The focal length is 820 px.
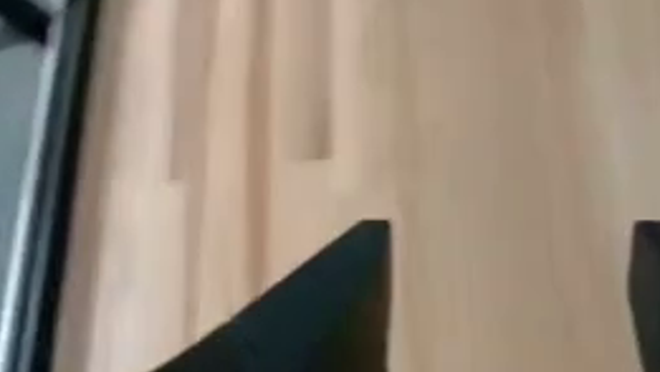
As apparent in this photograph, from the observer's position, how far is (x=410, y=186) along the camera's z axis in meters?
0.418

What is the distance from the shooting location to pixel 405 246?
0.408 meters

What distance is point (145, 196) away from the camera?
0.546 meters

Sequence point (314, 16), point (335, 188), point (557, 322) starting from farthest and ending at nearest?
point (314, 16) → point (335, 188) → point (557, 322)

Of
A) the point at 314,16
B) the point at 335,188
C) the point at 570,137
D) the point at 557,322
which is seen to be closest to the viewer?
the point at 557,322

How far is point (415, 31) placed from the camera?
450mm

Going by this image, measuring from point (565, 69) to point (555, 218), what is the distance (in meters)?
0.080

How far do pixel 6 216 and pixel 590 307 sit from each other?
1672mm

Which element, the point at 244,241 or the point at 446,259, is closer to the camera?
the point at 446,259

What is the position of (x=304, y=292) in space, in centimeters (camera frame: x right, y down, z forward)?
(-0.2, 1.0, 8.4)

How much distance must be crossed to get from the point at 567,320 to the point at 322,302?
0.996 feet

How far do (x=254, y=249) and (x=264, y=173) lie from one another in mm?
48

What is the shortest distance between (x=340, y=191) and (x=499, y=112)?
117 millimetres

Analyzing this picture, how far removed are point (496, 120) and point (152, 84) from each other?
0.879ft

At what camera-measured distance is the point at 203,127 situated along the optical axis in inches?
21.51

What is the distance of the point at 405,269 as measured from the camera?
15.88 inches

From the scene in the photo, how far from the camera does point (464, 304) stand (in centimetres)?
38.4

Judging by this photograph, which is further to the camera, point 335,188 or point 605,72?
point 335,188

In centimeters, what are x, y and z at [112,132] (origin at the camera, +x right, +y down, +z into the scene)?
(-14.4, -3.7, 57.8)

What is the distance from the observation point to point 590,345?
0.353 meters

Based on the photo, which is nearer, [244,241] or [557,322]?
[557,322]

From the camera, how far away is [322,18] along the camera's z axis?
1.763ft

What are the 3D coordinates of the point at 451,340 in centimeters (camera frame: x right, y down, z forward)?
(5.7, 7.1, 38.2)
